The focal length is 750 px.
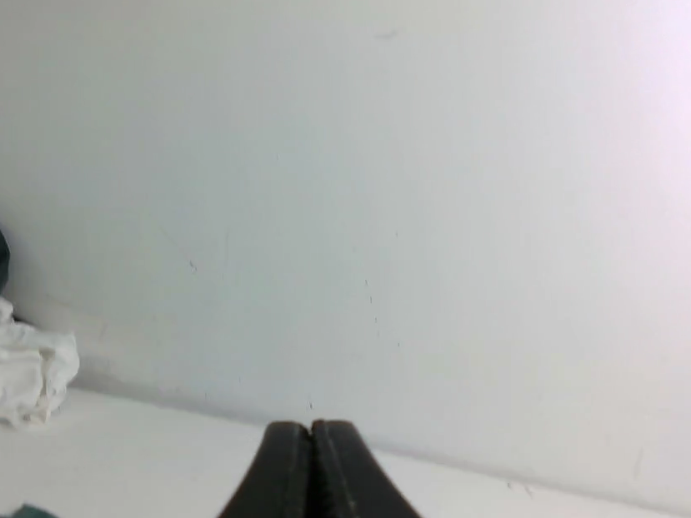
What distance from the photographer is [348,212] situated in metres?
0.792

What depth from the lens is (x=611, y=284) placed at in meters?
0.756

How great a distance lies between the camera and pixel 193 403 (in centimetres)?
89.4

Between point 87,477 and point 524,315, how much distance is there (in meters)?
0.466

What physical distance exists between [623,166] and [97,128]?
1.782 ft

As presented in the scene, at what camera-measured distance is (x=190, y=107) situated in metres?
0.799

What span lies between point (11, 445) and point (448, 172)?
0.531 metres

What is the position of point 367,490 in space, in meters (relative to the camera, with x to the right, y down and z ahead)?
(0.003, 0.028, 0.091)

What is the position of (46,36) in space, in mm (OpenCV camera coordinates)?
(-326, -243, 811)

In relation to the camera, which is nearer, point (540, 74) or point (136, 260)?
point (540, 74)

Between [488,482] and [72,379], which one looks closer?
[488,482]

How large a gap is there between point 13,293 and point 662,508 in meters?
0.776

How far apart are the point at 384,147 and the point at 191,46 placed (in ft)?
0.745

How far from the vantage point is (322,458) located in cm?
9.9

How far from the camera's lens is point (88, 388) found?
92.0cm

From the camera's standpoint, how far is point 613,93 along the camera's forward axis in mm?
711

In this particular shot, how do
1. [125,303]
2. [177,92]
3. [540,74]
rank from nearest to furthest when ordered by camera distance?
[540,74] → [177,92] → [125,303]

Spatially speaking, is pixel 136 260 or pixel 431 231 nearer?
pixel 431 231

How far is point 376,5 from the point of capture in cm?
73.2

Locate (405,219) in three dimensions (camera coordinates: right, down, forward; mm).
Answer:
(61, -40, 781)

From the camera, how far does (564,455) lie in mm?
815

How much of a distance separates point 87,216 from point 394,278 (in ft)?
1.191

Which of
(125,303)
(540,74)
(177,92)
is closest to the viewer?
(540,74)
